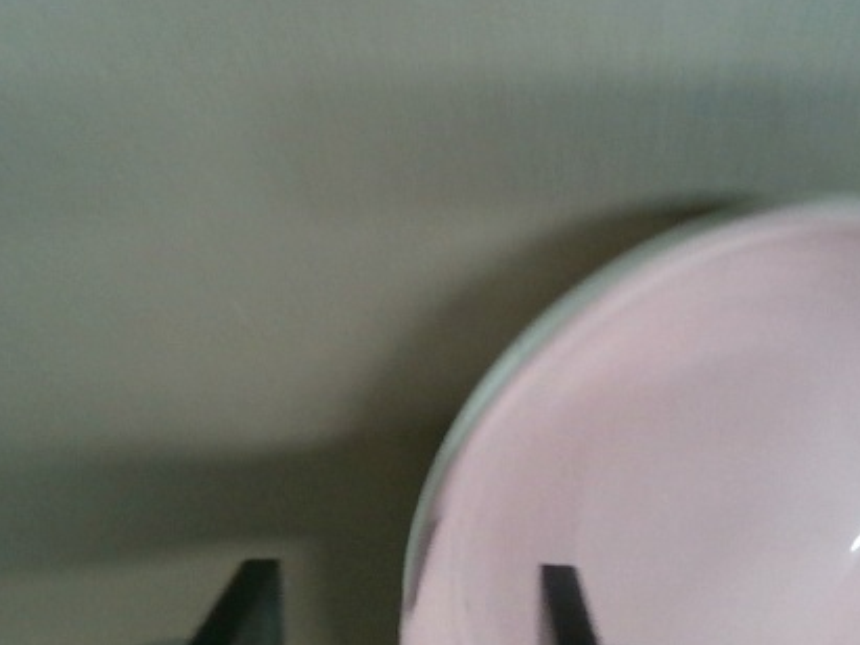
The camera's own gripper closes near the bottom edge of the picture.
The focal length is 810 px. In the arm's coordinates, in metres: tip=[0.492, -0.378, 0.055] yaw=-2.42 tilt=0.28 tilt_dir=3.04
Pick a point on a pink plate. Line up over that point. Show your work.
Pink plate: pixel (794, 432)
Spot straight below the gripper: (379, 501)
Offset right in the image ≈ 0.110 m
Offset up in the image ≈ 0.016 m
Image right, in the arm's axes = (cos(yaw), sin(yaw)) = (cos(-2.42), sin(-2.42)) = (-0.751, -0.661)
Image up, in the arm's axes = (-sin(yaw), cos(yaw)) = (0.661, -0.751)
Move = offset right × image right + offset up × image up = 0.110 × (-0.751, -0.661) + 0.016 × (0.661, -0.751) = (-0.072, -0.085) m
Target = tip + move = (0.492, -0.378) + (-0.072, -0.085) = (0.420, -0.463) m
Distance to move = √((-0.072)² + (-0.085)²) = 0.111 m
Lined up before the move (within 0.02 m)? 0.111 ≥ 0.02, so no
